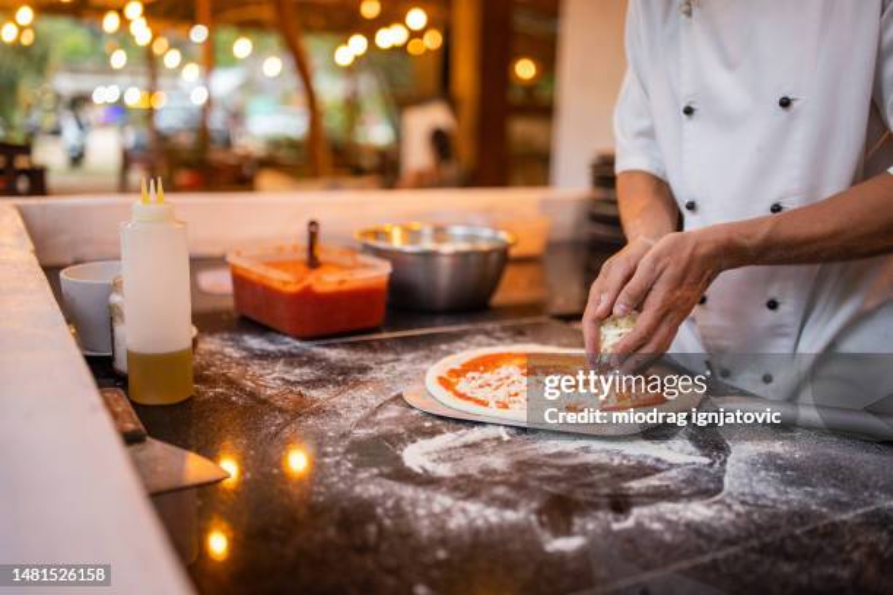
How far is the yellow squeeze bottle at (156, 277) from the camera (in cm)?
125.5
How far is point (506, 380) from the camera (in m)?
1.426
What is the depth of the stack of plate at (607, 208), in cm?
309.2
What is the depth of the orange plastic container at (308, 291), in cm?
182.5
